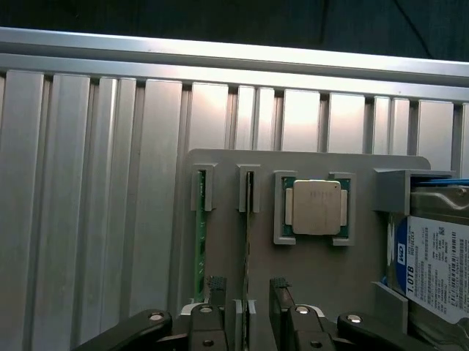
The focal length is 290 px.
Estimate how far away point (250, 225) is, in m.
0.238
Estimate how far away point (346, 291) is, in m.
0.240
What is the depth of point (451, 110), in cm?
25.3
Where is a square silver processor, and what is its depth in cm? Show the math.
Location: (316, 197)
Opposite edges: (315, 235), (317, 180)
Apparent size = √((317 − 315)² + (235 − 180)²) = 55 px
Real size ≈ 4.3 cm
Depth = focal length × real size / apparent size = 290 × 4.3 / 55 = 22.7 cm
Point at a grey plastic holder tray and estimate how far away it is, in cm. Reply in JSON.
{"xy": [330, 276], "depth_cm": 24.0}
